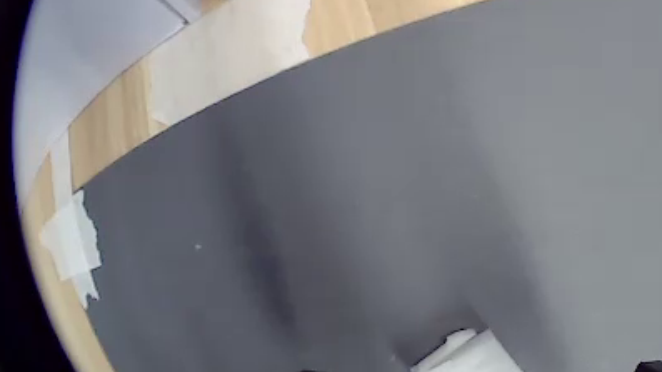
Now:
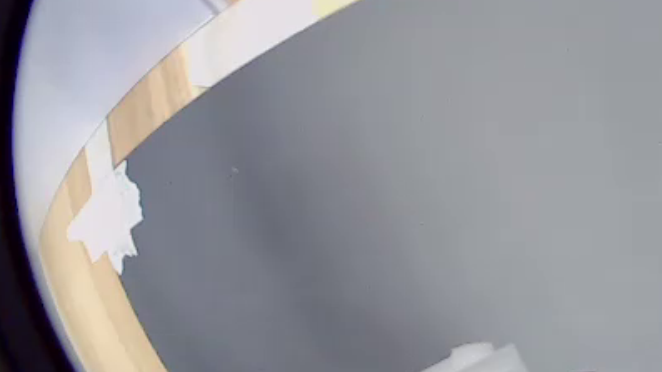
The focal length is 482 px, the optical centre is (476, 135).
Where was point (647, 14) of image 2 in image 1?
out of view
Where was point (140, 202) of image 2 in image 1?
[98, 244]
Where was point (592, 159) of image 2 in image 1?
[649, 283]
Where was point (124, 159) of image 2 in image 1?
[81, 187]
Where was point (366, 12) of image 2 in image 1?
[380, 56]
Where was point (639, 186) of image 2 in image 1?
out of view
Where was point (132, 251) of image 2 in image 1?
[94, 292]
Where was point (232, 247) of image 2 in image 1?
[196, 327]
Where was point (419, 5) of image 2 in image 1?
[456, 57]
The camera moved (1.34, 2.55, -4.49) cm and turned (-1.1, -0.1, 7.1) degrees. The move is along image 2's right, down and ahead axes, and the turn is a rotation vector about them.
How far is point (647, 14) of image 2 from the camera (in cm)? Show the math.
Same point in image 1: out of view, so can't triangulate
Estimated depth ≈ 17.7 cm
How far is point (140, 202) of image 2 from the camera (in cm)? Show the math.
Same point in image 1: (98, 244)
Lens distortion: too large to triangulate
Estimated depth ≈ 14.6 cm
